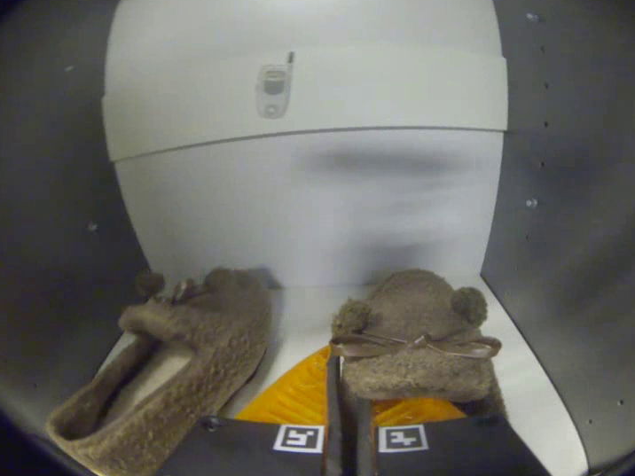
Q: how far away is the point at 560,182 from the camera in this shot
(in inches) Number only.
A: 4.7
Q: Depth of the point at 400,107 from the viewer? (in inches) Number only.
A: 7.0
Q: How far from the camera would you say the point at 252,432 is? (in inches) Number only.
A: 2.5
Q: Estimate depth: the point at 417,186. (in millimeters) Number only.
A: 207
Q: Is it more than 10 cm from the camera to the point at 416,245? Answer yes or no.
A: yes
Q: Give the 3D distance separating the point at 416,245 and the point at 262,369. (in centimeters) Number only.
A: 16.6
